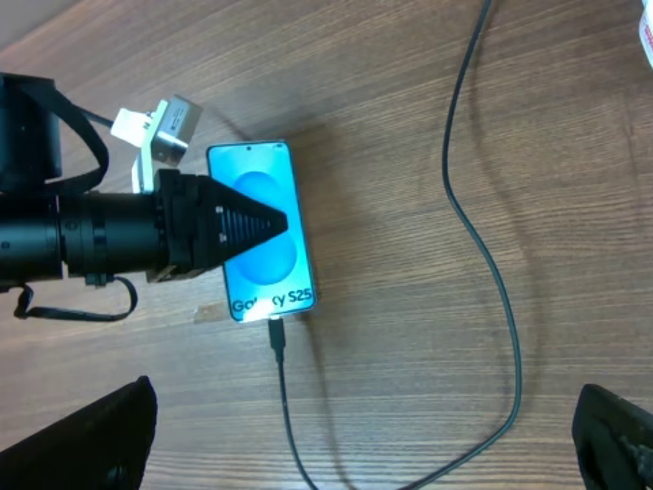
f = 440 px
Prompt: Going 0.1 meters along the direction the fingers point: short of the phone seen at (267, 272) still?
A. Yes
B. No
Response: A. Yes

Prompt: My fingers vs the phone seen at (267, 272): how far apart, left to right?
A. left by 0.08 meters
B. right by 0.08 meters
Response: A. left by 0.08 meters

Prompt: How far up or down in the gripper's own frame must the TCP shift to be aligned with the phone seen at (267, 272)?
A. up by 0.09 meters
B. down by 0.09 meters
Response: B. down by 0.09 meters

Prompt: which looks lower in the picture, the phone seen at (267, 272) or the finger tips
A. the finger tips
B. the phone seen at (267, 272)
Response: A. the finger tips

